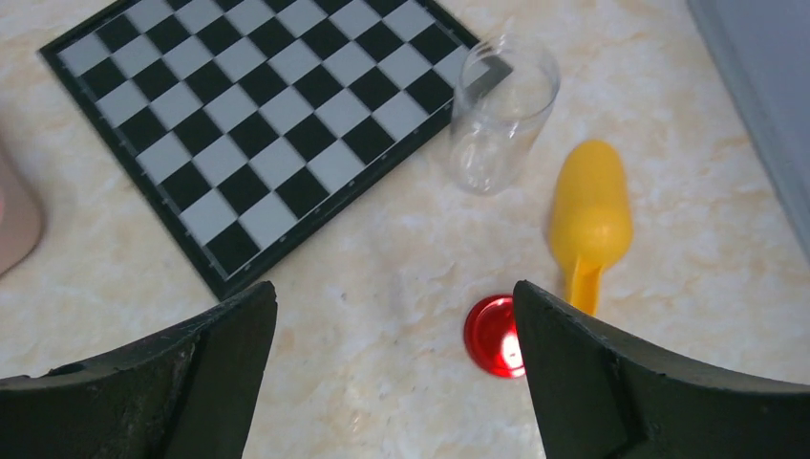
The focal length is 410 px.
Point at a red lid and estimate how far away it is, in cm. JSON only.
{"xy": [490, 334], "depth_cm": 31.6}
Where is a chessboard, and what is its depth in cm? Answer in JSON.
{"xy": [257, 102], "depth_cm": 36.5}
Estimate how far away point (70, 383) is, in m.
0.060
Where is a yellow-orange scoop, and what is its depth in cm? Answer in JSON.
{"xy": [591, 220], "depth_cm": 30.9}
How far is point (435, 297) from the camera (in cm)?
33.6
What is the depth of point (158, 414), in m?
0.075
